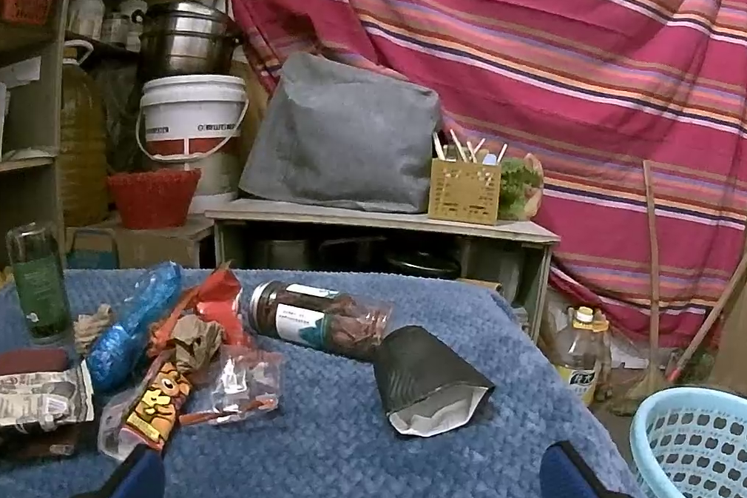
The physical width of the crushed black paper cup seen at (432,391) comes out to 9 centimetres.
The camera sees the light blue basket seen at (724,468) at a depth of 35 centimetres.
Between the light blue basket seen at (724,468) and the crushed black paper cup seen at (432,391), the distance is 37 centimetres.
